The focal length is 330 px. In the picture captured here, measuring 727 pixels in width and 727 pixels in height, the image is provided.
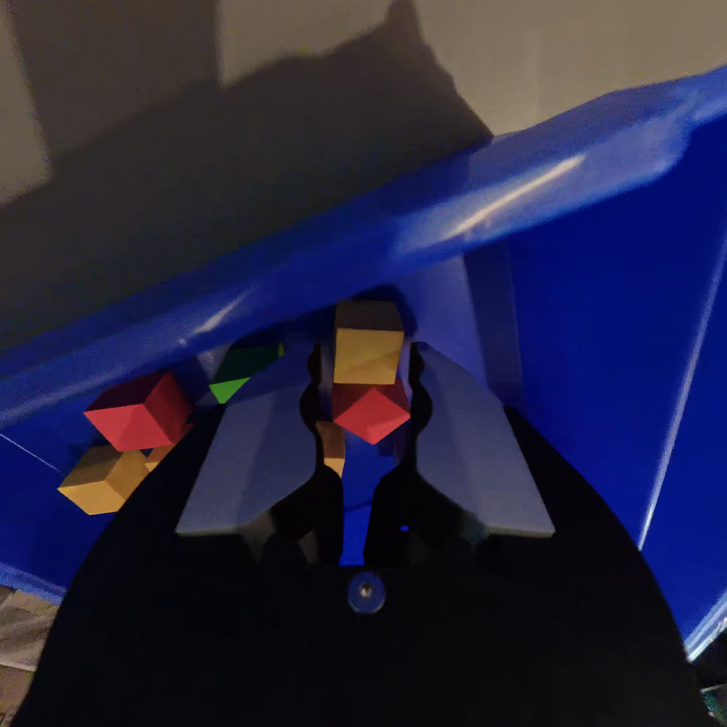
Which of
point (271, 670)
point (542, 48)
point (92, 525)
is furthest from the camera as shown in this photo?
point (92, 525)

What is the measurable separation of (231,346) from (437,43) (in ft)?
0.419

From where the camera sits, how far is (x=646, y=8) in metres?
0.093

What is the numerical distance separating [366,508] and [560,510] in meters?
0.181

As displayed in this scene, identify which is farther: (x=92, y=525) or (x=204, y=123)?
(x=92, y=525)

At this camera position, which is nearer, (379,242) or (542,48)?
(379,242)

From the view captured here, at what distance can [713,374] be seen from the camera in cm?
6.4

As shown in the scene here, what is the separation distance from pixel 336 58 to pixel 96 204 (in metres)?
0.093

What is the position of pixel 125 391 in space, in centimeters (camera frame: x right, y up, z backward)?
(-10.1, -1.2, -13.9)

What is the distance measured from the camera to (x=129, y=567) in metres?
0.056

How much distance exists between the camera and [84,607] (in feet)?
0.167

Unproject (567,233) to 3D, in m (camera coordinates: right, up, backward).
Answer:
(0.055, 0.035, -0.088)

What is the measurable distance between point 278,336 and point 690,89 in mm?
133

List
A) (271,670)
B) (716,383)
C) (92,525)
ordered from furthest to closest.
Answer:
(92,525)
(716,383)
(271,670)

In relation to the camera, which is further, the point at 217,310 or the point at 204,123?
the point at 204,123

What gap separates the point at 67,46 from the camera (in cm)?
9.2

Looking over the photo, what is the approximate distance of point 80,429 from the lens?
171mm

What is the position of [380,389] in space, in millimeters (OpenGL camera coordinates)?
(7, -11, -136)

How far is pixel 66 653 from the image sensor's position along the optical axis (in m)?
0.046

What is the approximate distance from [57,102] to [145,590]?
13.4 centimetres

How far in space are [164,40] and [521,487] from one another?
0.487ft

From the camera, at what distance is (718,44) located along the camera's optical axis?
0.322 ft

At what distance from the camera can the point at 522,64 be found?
0.324ft
